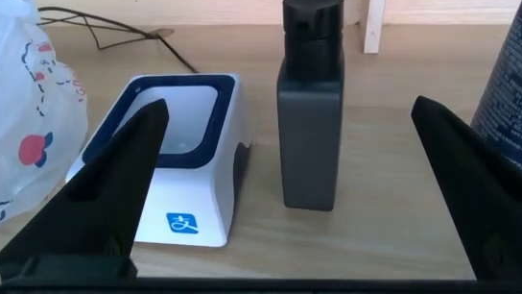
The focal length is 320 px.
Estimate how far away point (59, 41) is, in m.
0.523
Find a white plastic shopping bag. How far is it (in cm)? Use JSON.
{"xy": [24, 92], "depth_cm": 22.5}
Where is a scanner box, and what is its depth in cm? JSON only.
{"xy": [203, 159], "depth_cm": 18.3}
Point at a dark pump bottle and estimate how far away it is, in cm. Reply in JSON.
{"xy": [310, 82], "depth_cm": 16.4}
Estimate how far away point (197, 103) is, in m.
0.226
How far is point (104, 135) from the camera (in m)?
0.206
